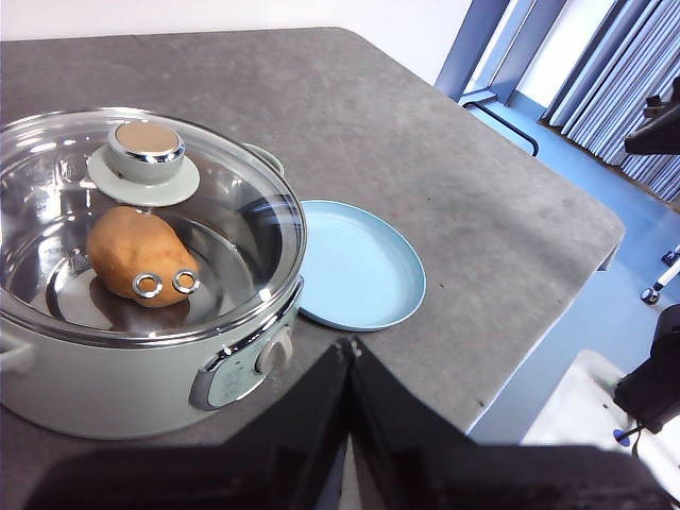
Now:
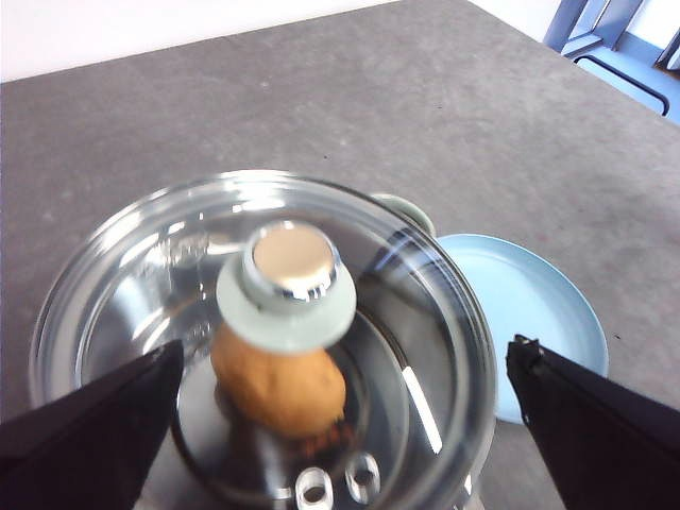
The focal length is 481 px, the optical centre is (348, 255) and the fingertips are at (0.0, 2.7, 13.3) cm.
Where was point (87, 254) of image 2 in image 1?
out of view
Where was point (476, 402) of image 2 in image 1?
[291, 269]
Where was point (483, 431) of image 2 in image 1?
[289, 282]
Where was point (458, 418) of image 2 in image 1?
[274, 277]
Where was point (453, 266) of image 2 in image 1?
[289, 187]
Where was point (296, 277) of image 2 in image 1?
[149, 151]
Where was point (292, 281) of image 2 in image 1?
[145, 152]
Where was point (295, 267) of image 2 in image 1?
[149, 148]
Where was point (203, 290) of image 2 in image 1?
[90, 207]
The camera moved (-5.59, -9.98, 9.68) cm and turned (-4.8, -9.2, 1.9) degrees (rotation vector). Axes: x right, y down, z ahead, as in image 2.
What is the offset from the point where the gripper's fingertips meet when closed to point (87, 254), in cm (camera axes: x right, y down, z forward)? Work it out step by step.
Match in image 1: out of view, so can't triangulate
Depth by eye ≈ 27.7 cm
Right of the camera = (x − centre x) × depth ÷ focal length = (87 − 348) × 27.7 ÷ 481 = -15.0 cm
Down from the camera = (y − centre y) × depth ÷ focal length = (254 − 255) × 27.7 ÷ 481 = -0.1 cm
From the fingertips = (right, down, depth) − fingertips = (-15.0, -0.1, 27.7) − (0.0, 2.7, 13.3) = (-15.0, -2.8, 14.4) cm
If I closed now, would that point be between the fingertips? no
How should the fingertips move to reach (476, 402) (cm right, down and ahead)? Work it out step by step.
Match in image 1: (291, 269)
Lens distortion: small
Without the rotation = (291, 269) rotated by (4.8, 9.2, -1.9) degrees = (368, 229)
Disparity in y = 229 − 402 = -173 px
Pixels from centre = 229 − 255 = -26 px
Depth = (focal length × move down − pixels from centre × move ahead) ÷ disparity = (481 × (-9.98) − (-26) × 9.68) ÷ (-173) = (-4800.38 − (-251.68)) ÷ (-173) = -4548.7 ÷ (-173) = 26.3 cm
Right of the camera = (x − centre x) × depth ÷ focal length = (476 − 348) × 26.3 ÷ 481 = 7.0 cm
Down from the camera = (y − centre y) × depth ÷ focal length = (402 − 255) × 26.3 ÷ 481 = 8.0 cm
From the fingertips = (right, down, depth) − fingertips = (7.0, 8.0, 26.3) − (0.0, 2.7, 13.3) = (7.0, 5.3, 13.0) cm
If I closed now, would that point be between the fingertips? no
